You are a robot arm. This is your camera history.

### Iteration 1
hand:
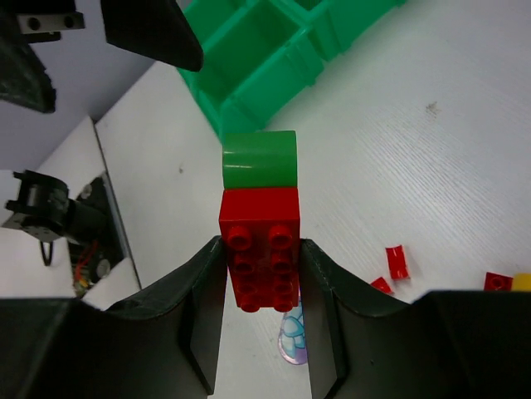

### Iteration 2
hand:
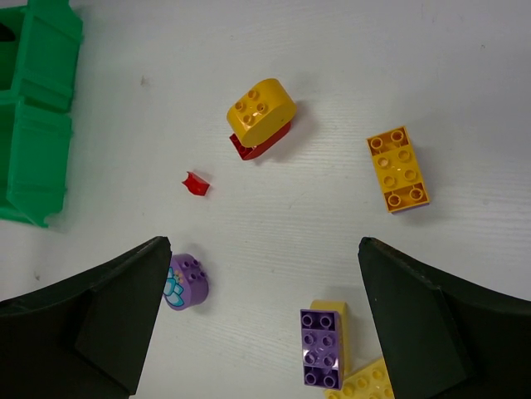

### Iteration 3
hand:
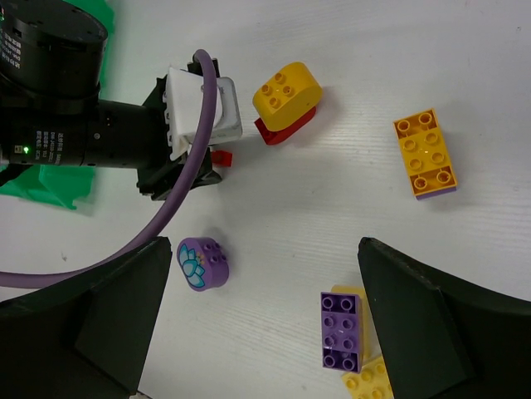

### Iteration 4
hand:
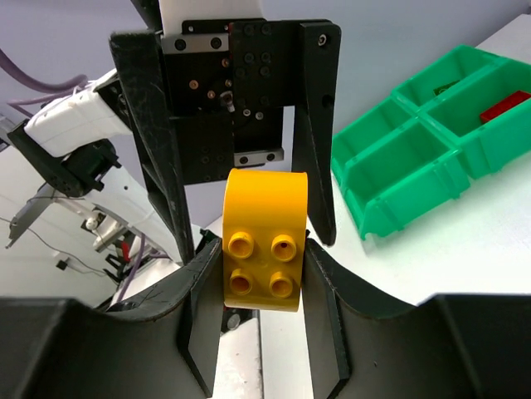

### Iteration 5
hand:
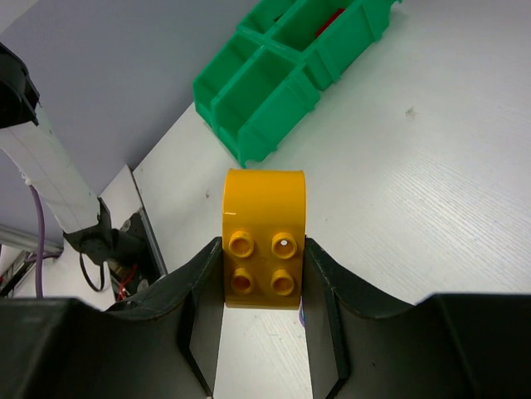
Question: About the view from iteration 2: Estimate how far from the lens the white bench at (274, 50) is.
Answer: approximately 35.3 cm

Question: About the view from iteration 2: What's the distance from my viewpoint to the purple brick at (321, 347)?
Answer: approximately 26.9 cm

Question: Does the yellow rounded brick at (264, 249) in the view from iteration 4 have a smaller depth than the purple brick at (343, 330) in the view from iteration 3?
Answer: yes

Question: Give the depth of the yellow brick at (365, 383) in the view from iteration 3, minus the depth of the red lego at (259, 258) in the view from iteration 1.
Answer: 14.7 cm

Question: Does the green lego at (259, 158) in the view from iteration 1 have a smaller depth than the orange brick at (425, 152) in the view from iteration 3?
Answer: yes

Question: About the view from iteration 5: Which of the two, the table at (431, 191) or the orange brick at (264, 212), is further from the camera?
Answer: the table

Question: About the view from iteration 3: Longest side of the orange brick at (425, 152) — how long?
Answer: approximately 6.4 cm

